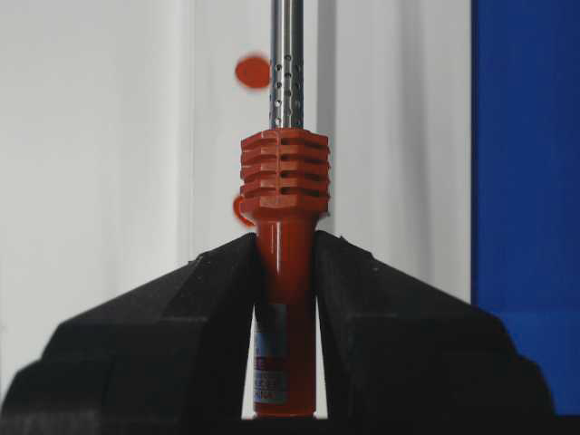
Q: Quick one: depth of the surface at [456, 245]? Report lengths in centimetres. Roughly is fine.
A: Somewhere near 29 centimetres.
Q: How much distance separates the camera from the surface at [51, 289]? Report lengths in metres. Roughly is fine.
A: Roughly 0.27 metres from the viewpoint.
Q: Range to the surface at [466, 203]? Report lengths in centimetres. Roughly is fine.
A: Approximately 29 centimetres.
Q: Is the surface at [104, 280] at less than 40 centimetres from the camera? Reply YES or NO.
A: YES
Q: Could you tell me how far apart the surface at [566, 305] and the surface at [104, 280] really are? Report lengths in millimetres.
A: Best guess: 229 millimetres.
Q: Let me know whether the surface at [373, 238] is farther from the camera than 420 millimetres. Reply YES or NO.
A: NO
